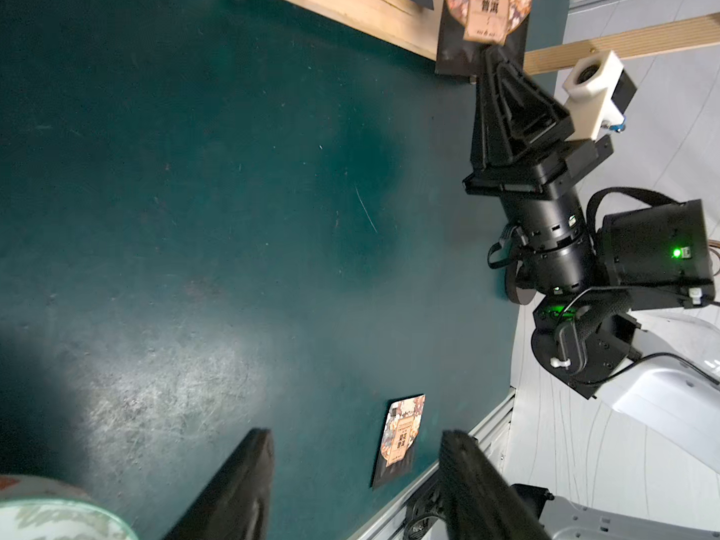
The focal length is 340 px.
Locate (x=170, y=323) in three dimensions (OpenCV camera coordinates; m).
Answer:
(-0.103, 0.027, 0.183)

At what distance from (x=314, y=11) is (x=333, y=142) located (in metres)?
0.077

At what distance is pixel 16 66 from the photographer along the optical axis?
4.90 inches

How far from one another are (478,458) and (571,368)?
25.2 centimetres

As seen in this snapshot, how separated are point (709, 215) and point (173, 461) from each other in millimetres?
756

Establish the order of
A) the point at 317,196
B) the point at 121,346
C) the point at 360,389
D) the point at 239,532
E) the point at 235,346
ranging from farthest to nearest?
1. the point at 360,389
2. the point at 317,196
3. the point at 235,346
4. the point at 121,346
5. the point at 239,532

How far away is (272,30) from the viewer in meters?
0.195

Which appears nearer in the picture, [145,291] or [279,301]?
[145,291]

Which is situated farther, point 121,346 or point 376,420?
point 376,420

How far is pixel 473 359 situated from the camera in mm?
526

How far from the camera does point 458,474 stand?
8.1 centimetres

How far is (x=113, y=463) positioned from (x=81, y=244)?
0.351ft

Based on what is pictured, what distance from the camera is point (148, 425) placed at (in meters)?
0.185

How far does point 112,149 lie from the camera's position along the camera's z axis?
15.1 cm

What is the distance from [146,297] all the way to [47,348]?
0.136ft

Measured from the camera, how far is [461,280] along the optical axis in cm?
44.6

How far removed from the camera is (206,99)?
17.6cm

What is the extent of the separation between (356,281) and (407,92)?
16.4 cm

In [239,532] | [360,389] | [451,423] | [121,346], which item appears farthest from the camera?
[451,423]

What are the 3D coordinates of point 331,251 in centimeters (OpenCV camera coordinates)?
(-2.2, -1.4, 26.3)

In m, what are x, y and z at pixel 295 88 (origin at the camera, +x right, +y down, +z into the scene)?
(-0.042, -0.110, 0.214)

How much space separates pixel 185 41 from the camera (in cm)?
16.4

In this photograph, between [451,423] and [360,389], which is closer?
[360,389]
